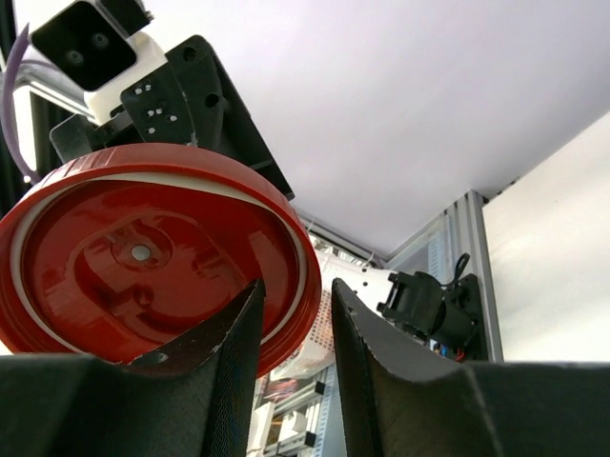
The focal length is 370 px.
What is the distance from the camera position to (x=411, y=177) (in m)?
0.76

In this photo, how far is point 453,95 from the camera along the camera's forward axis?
0.62 metres

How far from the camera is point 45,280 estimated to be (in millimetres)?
133

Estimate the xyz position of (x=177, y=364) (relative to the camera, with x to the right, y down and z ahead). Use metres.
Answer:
(-0.023, 0.024, 0.067)

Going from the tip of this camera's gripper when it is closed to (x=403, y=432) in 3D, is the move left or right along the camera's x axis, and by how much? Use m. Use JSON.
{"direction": "right", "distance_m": 0.019}

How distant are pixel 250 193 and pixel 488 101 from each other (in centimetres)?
62.4

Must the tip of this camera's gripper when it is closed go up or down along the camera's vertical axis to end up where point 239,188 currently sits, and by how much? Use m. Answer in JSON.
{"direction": "up", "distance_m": 0.034}

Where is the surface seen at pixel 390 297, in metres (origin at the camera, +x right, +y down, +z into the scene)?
(0.120, 0.093, 0.526)

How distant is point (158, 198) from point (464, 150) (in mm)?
674

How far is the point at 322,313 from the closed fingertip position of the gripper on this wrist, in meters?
0.81

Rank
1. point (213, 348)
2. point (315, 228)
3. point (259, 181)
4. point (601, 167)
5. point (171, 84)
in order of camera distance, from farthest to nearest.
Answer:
point (315, 228), point (601, 167), point (171, 84), point (259, 181), point (213, 348)

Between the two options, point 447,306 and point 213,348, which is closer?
point 213,348

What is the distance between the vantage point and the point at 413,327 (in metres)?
0.51

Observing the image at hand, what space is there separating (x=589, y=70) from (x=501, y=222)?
0.25m

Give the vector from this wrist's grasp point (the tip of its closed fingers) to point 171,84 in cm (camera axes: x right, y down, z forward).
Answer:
(-7.0, -10.1, 5.5)

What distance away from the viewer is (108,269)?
0.460 feet

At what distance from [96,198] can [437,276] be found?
670mm

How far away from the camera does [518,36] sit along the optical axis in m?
0.54

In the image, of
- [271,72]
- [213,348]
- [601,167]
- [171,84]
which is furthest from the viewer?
[271,72]

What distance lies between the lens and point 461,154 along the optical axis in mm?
694

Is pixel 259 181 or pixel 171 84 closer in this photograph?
pixel 259 181

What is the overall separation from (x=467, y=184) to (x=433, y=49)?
277 mm

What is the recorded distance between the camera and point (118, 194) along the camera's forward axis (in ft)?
0.41

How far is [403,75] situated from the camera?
615 mm

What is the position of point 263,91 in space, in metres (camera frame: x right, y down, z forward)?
(-0.076, -0.259, 0.688)

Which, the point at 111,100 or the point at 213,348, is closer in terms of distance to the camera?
the point at 213,348

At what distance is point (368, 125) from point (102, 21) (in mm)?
551
